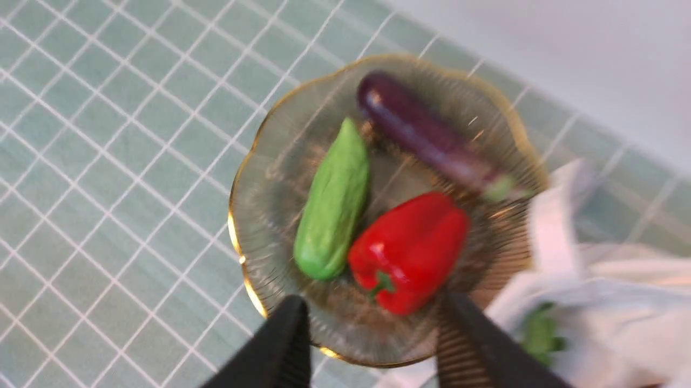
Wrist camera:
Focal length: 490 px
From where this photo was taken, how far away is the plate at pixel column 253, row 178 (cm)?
43.2
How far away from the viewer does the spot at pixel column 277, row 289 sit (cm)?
40.3
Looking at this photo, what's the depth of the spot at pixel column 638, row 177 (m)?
0.424
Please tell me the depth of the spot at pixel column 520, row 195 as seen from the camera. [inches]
15.6
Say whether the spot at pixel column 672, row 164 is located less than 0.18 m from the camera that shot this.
Nope
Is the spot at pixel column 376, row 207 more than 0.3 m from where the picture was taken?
Yep
